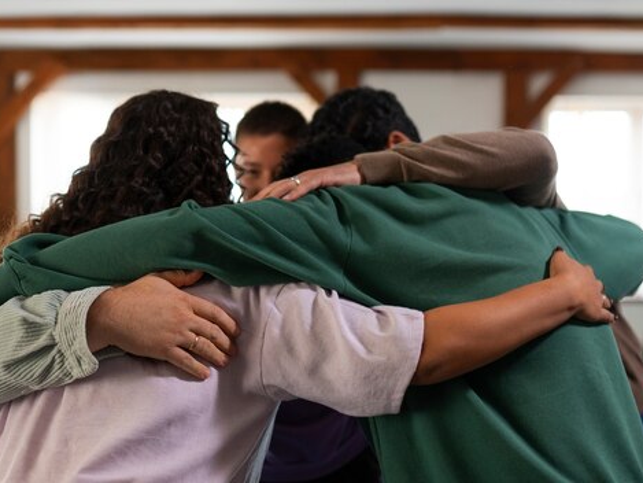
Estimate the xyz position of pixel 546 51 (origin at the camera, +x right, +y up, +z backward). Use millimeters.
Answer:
(1769, 1496, -6612)

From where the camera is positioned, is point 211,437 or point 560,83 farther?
point 560,83

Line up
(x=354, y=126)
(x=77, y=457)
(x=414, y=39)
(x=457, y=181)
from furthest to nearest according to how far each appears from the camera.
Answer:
(x=414, y=39), (x=354, y=126), (x=457, y=181), (x=77, y=457)

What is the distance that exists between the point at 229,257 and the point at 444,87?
585 centimetres

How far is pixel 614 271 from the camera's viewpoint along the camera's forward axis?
1350mm

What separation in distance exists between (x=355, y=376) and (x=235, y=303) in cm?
19

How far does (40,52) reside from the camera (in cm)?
664

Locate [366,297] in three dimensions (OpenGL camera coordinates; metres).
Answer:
(0.06, -0.08, -1.13)

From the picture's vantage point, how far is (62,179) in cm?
694

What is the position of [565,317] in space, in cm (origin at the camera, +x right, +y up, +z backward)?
(33, -10, -115)

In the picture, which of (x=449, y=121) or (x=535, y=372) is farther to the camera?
(x=449, y=121)

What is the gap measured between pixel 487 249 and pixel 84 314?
1.84ft

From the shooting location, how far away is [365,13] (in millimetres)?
5704

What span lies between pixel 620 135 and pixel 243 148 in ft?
17.2

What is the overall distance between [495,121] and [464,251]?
228 inches

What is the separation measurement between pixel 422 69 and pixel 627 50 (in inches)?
62.6

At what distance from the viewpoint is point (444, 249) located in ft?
3.76

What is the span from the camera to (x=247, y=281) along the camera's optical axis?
109 centimetres

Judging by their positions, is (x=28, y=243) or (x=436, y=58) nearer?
(x=28, y=243)

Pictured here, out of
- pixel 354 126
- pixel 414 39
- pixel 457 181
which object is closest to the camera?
pixel 457 181

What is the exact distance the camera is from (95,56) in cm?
665

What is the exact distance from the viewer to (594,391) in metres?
1.14

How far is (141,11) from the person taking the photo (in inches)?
223
